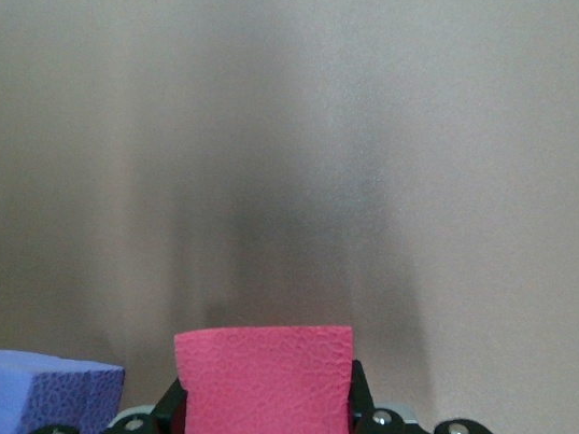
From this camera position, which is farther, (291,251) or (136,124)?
(136,124)

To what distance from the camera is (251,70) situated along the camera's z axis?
0.237 metres

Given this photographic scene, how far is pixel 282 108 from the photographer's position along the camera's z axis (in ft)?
0.742

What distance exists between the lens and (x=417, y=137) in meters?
0.210

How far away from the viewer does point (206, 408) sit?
131 mm

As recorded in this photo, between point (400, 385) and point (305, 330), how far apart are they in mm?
68

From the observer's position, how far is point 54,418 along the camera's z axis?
149mm

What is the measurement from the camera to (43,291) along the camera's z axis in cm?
21.1

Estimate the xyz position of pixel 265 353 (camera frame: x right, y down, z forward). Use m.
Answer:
(-0.008, 0.044, 0.133)

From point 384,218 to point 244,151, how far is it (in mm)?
80

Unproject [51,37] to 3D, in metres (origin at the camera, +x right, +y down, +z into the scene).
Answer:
(-0.149, -0.112, 0.266)

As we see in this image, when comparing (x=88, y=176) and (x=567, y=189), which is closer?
(x=567, y=189)

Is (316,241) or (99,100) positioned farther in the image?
(99,100)

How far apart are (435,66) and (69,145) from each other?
0.676ft

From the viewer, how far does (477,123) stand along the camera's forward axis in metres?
0.208

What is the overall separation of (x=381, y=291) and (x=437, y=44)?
0.454 ft

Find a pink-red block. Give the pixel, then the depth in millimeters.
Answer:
(264, 368), 132 millimeters

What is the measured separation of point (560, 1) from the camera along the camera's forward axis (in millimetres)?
224
